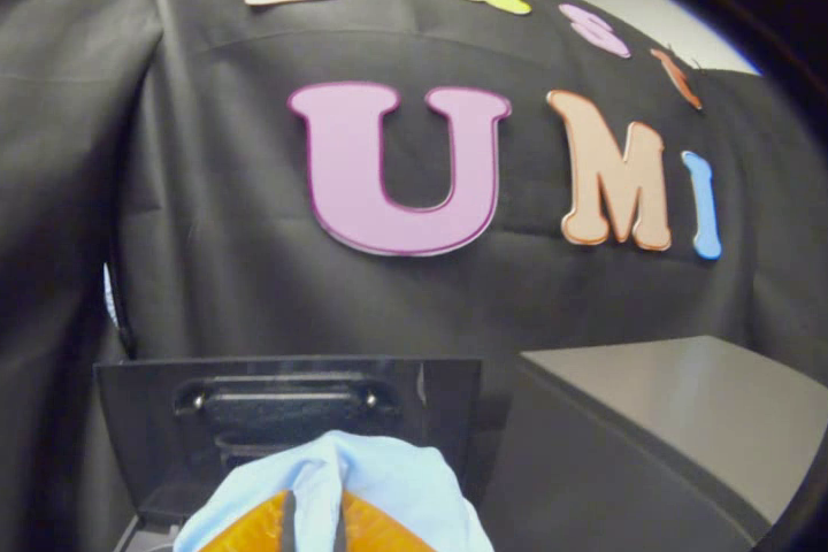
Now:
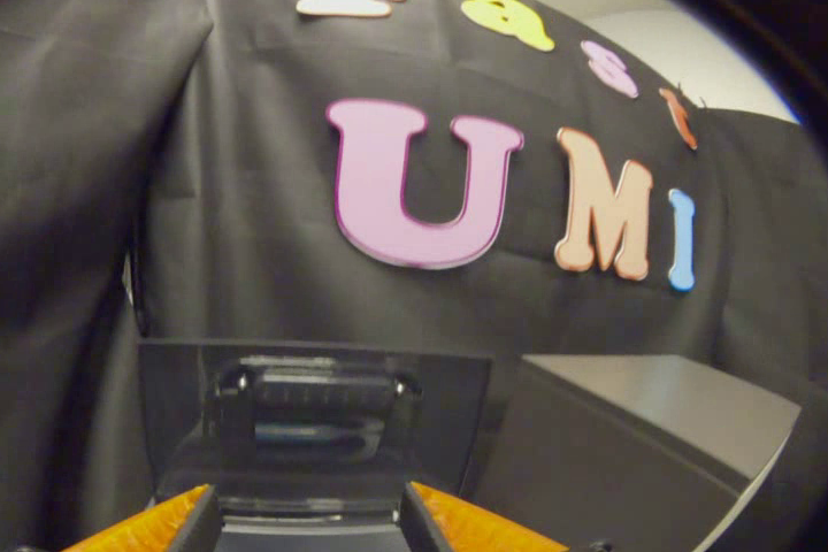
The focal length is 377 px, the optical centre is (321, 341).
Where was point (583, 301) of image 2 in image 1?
[602, 279]
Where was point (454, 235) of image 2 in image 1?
[446, 217]
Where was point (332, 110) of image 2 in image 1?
[295, 99]
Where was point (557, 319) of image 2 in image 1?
[574, 301]
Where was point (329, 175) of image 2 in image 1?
[301, 168]
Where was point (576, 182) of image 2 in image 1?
[577, 147]
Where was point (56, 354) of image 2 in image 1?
[32, 380]
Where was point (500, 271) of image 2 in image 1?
[504, 253]
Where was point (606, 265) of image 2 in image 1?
[624, 236]
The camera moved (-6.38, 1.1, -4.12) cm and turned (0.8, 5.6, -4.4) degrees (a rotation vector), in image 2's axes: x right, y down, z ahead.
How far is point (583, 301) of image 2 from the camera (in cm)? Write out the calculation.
Match in image 1: (602, 279)
Lens distortion: too large to triangulate
Estimated depth ~ 55.9 cm
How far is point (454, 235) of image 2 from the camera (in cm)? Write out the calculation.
Match in image 1: (446, 217)
Lens distortion: too large to triangulate
Estimated depth ~ 51.1 cm
